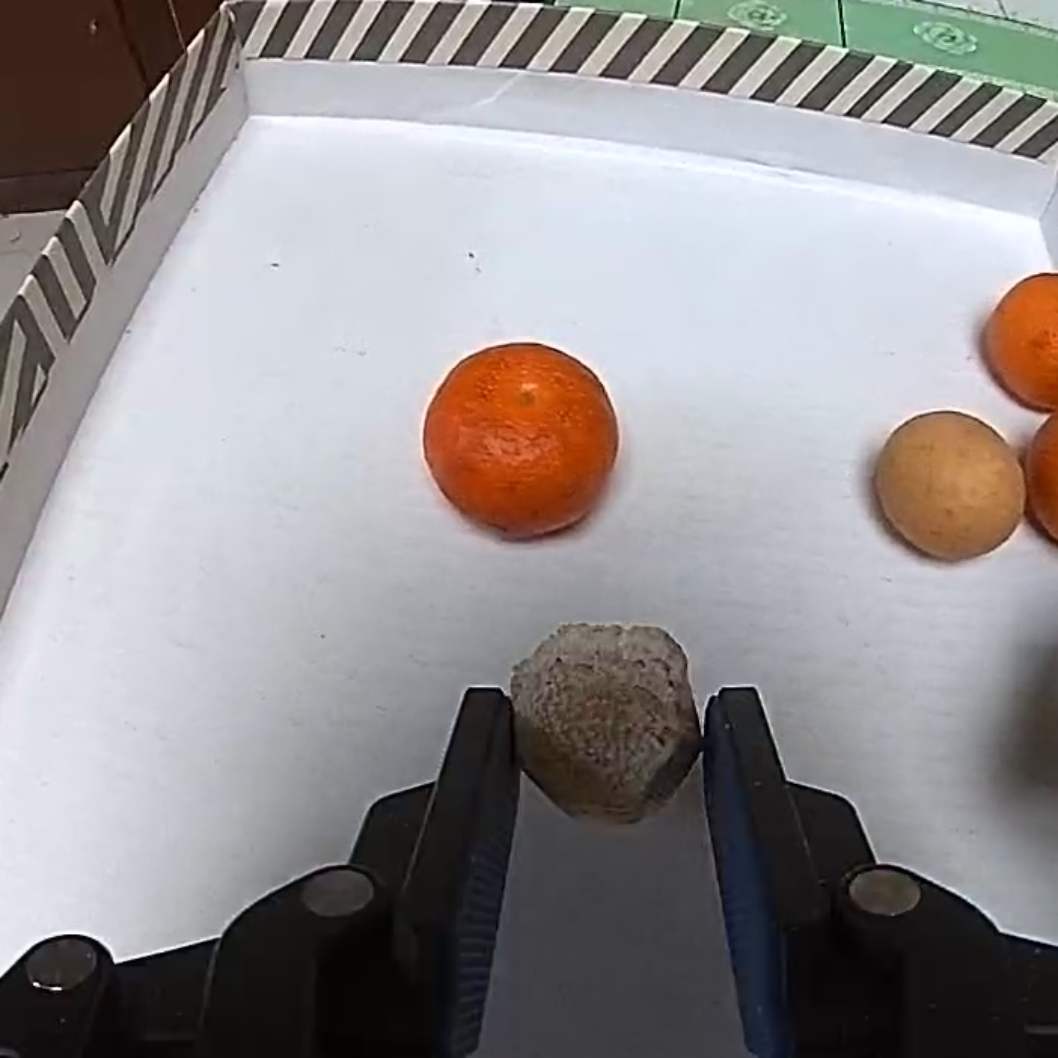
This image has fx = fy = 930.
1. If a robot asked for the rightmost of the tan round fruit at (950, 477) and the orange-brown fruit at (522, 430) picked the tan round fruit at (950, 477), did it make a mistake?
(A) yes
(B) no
B
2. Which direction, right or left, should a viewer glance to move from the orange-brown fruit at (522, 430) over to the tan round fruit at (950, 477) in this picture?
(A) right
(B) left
A
